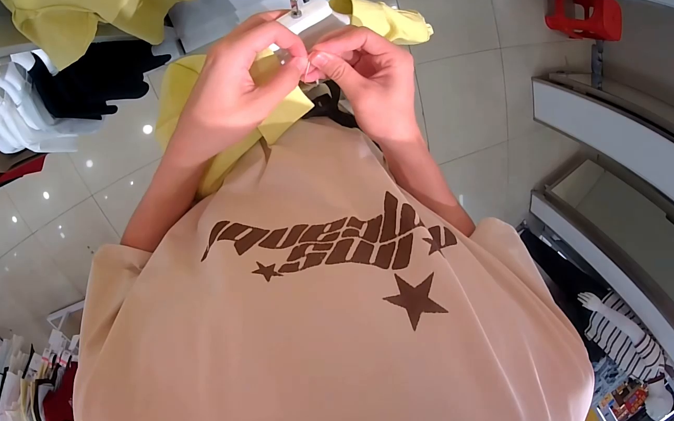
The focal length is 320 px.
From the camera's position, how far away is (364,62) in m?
0.303

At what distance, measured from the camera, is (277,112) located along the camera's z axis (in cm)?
32.4

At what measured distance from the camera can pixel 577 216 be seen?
193.7 cm

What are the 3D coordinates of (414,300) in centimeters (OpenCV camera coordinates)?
(5.7, 6.4, 22.0)

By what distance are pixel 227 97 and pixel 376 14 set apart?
0.217m

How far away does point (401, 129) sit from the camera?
0.305m

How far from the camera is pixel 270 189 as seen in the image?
0.309 m

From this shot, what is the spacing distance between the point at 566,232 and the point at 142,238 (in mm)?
2681

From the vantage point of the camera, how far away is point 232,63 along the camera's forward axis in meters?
0.227

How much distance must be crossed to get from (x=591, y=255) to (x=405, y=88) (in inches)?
92.49

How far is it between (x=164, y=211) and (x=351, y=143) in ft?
0.678

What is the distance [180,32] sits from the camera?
106.5cm

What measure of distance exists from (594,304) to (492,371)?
2.192m

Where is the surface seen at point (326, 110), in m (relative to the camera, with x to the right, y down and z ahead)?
(-0.012, -0.124, 0.385)

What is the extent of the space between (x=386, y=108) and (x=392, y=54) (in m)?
0.053

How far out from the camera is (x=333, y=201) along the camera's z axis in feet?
0.963

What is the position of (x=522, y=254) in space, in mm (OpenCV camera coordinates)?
(238, 53, 358)

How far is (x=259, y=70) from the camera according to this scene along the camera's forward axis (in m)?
0.273
